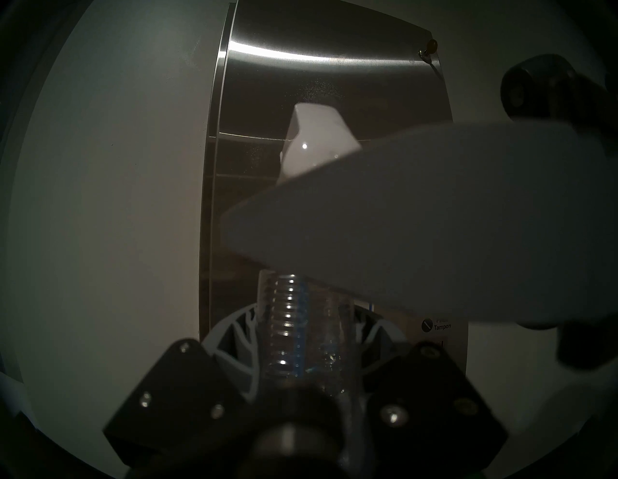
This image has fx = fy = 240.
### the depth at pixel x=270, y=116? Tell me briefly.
23.6cm.

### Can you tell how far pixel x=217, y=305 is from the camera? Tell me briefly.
21.1cm, roughly.

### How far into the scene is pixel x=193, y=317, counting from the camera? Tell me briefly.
About 21.6cm from the camera.

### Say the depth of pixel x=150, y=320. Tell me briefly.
Somewhere near 20.9cm.

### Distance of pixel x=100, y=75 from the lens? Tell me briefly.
I'd say 22.2cm.

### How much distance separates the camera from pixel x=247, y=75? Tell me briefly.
It's roughly 23.4cm from the lens.

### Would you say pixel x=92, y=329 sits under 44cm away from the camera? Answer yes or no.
yes

